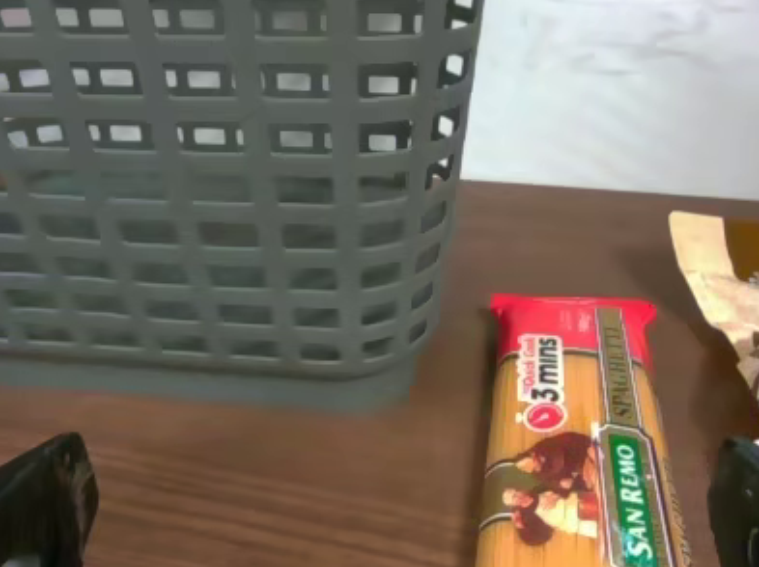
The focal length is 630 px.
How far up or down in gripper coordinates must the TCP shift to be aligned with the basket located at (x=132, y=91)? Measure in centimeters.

It's 2.1 cm up in the gripper's frame.

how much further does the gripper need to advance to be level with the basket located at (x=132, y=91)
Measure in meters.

0.179 m.

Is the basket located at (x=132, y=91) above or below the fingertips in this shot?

In the shot, the basket located at (x=132, y=91) is above the fingertips.

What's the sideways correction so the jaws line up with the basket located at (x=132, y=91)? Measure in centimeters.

11.0 cm left, roughly.

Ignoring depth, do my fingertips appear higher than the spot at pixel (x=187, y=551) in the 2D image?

Yes.

